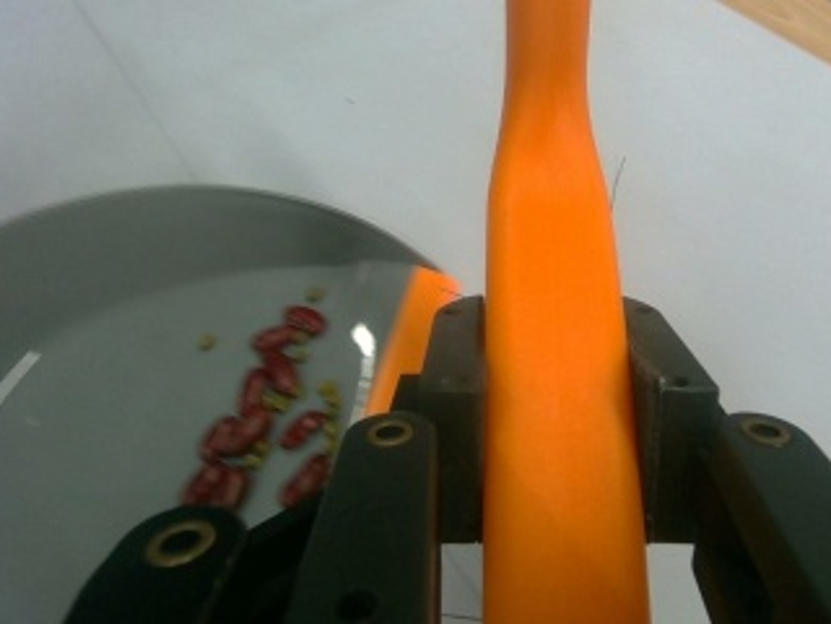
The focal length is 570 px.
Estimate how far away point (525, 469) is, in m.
0.08
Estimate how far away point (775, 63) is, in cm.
29.5
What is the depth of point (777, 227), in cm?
23.4
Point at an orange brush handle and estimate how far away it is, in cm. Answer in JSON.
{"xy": [564, 508], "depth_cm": 7.5}
